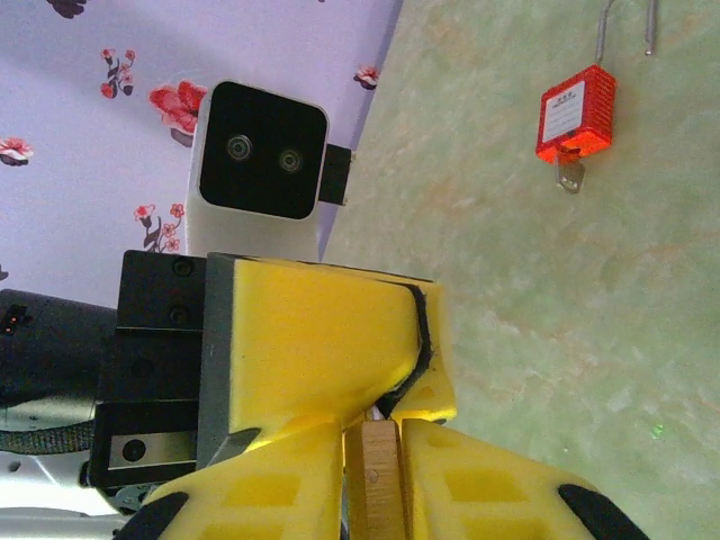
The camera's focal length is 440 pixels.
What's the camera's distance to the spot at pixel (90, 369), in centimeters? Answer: 17.4 centimeters.
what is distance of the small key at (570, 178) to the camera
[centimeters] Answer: 25.5 centimeters.
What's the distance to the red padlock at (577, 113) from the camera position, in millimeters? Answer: 249 millimeters.
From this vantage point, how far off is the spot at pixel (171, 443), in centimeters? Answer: 12.8 centimeters.
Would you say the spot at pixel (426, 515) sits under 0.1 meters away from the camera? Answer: Yes.
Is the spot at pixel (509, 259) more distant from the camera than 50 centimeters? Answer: No.
